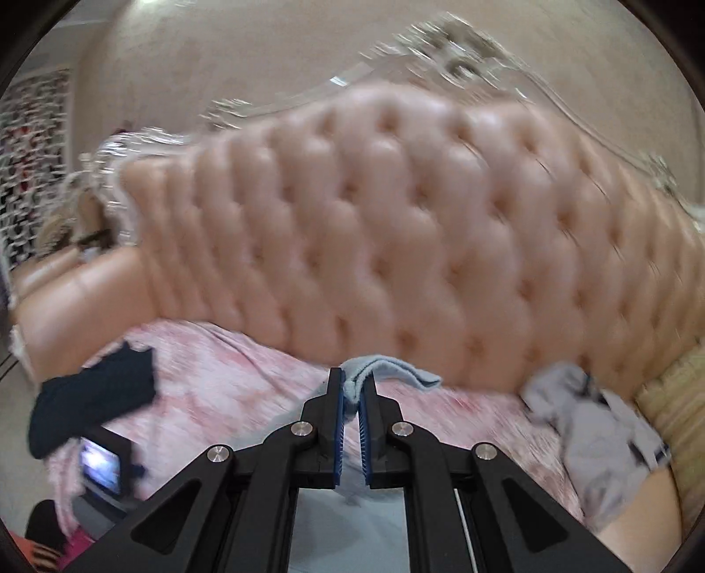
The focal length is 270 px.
How far is the surface at column 166, row 314 from where the picture was taken in cm?
Answer:
70.0 centimeters.
How far is the surface at column 463, row 97 from where the picture was taken in cm?
Answer:
39.8 centimeters.
How far is the surface at column 291, row 345 from where the picture was taken in cm?
Answer:
60.2 centimeters.
How far is the surface at column 409, row 75 from where the picture was taken in cm?
Answer:
43.8 centimeters.
How far is the surface at column 190, row 212 from where the picture was taken in cm?
Answer:
57.6 centimeters.
